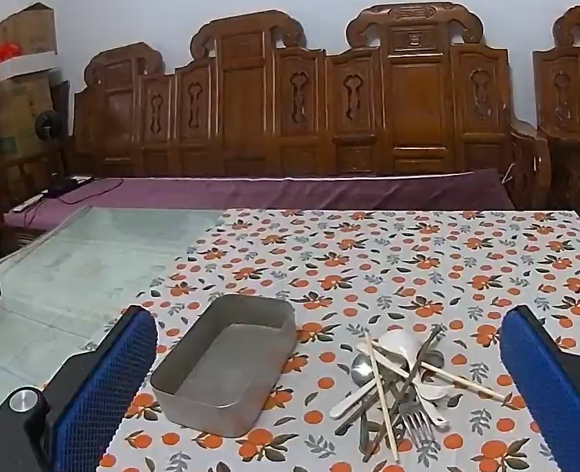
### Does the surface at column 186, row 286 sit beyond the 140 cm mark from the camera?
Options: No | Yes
No

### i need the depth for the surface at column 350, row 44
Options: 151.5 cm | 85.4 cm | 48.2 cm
151.5 cm

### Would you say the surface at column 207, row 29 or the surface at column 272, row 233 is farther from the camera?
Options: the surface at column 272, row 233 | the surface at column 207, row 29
the surface at column 207, row 29

